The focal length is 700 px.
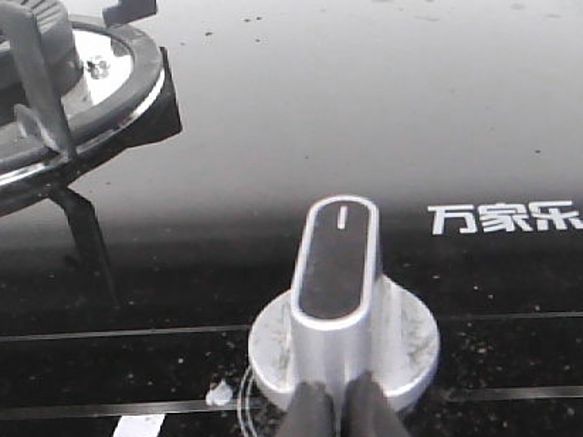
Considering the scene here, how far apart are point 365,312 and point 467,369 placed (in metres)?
0.070

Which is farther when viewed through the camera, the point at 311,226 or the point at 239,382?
the point at 239,382

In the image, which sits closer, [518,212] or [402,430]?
[402,430]

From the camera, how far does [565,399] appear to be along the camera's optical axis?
164mm

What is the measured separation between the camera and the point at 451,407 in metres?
0.165

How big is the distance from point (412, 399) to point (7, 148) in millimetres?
210

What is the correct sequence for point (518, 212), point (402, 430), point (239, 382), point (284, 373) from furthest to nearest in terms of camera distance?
point (518, 212) → point (239, 382) → point (284, 373) → point (402, 430)

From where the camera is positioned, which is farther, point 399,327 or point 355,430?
point 399,327

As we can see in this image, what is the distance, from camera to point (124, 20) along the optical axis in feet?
1.246

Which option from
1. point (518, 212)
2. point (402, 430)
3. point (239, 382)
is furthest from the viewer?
point (518, 212)

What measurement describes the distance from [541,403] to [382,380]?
0.179 feet

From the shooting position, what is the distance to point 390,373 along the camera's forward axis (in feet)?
0.445

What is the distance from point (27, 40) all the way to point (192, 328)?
0.132m

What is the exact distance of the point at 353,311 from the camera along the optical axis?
11.8cm

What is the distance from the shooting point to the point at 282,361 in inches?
5.63

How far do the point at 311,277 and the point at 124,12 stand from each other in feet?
0.949

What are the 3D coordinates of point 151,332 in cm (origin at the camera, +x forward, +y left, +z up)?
(20.0, 3.9, -3.2)

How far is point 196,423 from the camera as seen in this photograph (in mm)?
169

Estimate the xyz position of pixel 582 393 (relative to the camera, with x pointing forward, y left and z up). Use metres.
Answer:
(0.165, -0.070, -0.042)

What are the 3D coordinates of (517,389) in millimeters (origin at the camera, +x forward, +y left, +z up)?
(169, -56, -42)

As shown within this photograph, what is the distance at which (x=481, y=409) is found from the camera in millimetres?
164

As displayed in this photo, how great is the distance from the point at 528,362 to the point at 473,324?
0.020 m

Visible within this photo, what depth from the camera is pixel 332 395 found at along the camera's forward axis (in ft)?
0.350
